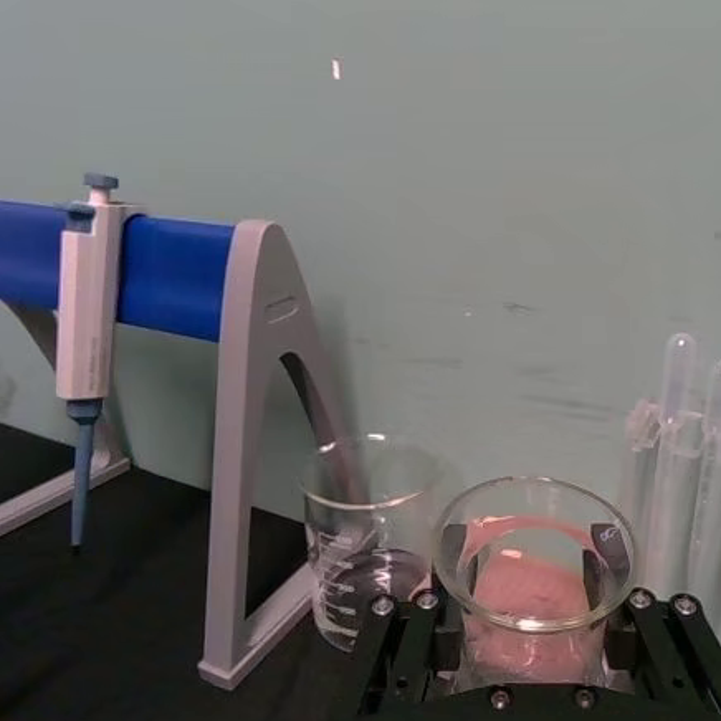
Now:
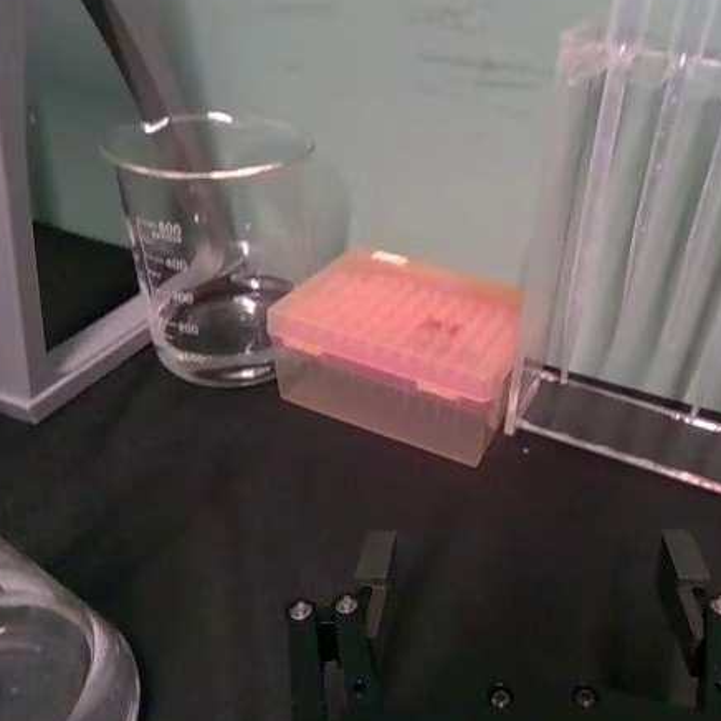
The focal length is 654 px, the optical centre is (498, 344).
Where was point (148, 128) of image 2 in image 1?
[321, 450]
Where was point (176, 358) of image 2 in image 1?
[331, 629]
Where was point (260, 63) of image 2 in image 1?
[400, 394]
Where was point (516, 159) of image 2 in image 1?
[596, 468]
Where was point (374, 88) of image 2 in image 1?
[485, 415]
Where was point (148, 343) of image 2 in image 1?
[308, 611]
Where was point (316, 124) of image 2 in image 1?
[440, 436]
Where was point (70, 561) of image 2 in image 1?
out of view
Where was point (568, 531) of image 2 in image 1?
out of view
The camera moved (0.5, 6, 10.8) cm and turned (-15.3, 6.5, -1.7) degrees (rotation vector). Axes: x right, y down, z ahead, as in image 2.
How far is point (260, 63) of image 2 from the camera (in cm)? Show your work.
Same point in image 1: (400, 394)
Lens distortion: small
Corrected for the turn = (400, 394) rotated by (15.3, -6.5, 1.7) degrees = (321, 212)
Shift in y = 212 − 63 = 149 px
Pixels from centre = 212 − 344 = -132 px
Depth = (focal length × move down − pixels from centre × move ahead) / shift = (654 × 6 − (-132) × 10.8) / 149 = (3924 − (-1425.6)) / 149 = 5349.6 / 149 = 35.9 cm
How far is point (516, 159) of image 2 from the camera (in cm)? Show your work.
Same point in image 1: (596, 468)
Lens distortion: small
Corrected for the turn = (596, 468) rotated by (15.3, -6.5, 1.7) degrees = (519, 293)
Shift in y = 293 − 159 = 134 px
Pixels from centre = 293 − 344 = -51 px
Depth = (focal length × move down − pixels from centre × move ahead) / shift = (654 × 6 − (-51) × 10.8) / 134 = (3924 − (-550.8)) / 134 = 4474.8 / 134 = 33.4 cm
